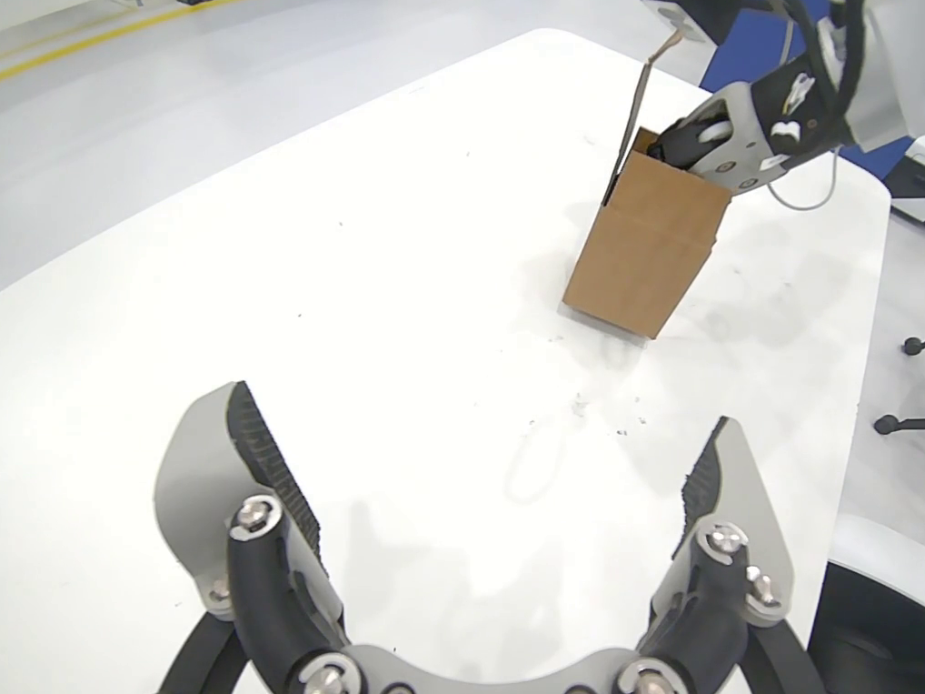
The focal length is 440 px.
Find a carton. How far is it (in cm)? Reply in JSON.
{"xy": [648, 249], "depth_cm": 29.2}
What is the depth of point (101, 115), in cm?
150.7
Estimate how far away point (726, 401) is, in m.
0.342
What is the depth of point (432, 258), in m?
0.378
